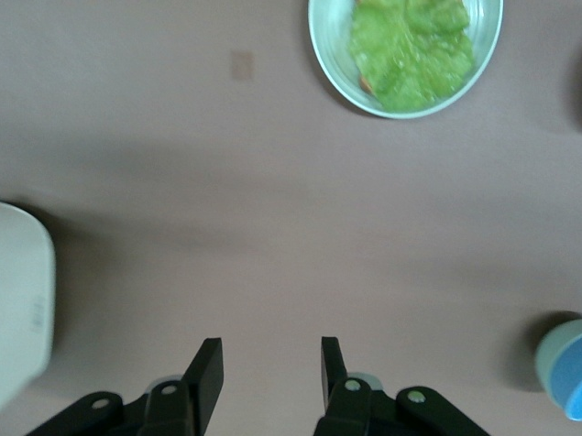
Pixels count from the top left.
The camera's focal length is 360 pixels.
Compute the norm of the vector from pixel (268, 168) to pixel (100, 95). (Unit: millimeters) I'd say 197 mm.
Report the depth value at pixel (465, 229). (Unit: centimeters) It's roughly 44.4 cm from the lens.
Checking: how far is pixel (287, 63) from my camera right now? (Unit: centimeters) 38.5 cm.
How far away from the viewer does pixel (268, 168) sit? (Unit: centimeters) Estimated at 41.1 cm.
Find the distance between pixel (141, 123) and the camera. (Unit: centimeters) The depth is 39.4 cm.
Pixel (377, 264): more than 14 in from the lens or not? Yes
